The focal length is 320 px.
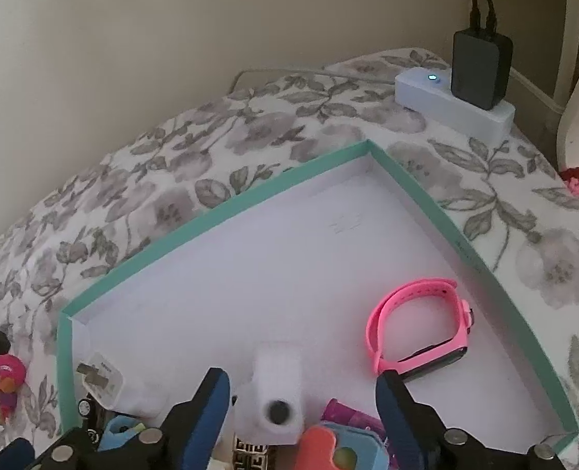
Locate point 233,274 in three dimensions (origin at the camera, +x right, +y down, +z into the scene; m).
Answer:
(-0.039, 0.027, 0.218)

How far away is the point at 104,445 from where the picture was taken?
13.0 centimetres

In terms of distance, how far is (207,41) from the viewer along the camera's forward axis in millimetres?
367

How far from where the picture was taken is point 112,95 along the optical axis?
39.0cm

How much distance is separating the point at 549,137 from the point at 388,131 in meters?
0.213

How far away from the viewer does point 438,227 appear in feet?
0.591

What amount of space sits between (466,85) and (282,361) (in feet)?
0.839

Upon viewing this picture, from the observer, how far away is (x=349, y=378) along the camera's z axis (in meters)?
0.157

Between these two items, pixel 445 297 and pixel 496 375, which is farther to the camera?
pixel 445 297

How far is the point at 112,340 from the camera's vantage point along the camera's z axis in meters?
0.217

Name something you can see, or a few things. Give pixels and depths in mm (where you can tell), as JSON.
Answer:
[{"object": "pink wristband", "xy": [423, 330], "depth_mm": 161}, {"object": "white smartwatch", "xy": [274, 402]}, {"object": "white power strip", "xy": [454, 103], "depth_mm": 239}]

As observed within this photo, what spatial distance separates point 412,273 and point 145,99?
43.0cm

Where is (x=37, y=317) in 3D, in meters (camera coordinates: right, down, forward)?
(-0.275, 0.074, 0.257)

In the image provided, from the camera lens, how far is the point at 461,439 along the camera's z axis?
6.0cm

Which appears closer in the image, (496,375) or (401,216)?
(496,375)

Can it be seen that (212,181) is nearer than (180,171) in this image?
Yes

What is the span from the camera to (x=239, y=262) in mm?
223

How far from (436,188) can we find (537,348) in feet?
0.458
